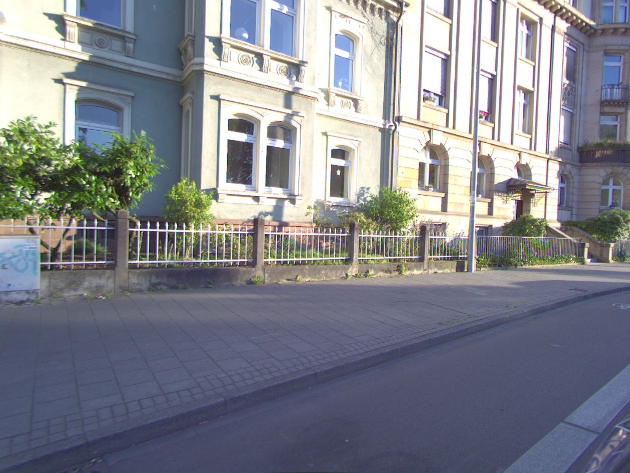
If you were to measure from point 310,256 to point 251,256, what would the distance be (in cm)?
155

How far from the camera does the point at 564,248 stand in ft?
58.0

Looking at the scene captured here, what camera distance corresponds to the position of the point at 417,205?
53.1 feet

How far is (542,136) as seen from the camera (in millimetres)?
21536

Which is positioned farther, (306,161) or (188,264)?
(306,161)

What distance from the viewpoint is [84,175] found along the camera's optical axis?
6.32m

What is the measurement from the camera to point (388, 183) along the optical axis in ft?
49.7

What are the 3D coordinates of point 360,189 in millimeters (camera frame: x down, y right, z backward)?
(-1668, 1694, -14509)

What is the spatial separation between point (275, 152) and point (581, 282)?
11.2 meters

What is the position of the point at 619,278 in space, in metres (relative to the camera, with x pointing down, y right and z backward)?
(1.25, 9.37, -12.04)

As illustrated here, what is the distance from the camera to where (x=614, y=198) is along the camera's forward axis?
28.4 metres

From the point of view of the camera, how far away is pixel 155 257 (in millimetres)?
8207

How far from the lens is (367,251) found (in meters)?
10.6

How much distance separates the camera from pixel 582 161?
23.9 metres

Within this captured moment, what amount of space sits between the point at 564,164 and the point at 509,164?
18.6 feet

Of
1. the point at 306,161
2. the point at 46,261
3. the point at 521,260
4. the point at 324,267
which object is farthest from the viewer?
the point at 521,260

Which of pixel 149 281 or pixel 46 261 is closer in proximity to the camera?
pixel 46 261

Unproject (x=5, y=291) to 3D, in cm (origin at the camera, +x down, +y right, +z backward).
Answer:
(76, -445, -562)

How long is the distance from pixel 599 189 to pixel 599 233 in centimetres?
409

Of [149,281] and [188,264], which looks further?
[188,264]

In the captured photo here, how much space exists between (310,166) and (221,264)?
192 inches

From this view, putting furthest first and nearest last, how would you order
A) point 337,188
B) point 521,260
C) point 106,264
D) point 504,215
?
point 504,215 > point 337,188 > point 521,260 > point 106,264

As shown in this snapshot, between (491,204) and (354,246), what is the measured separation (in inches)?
490
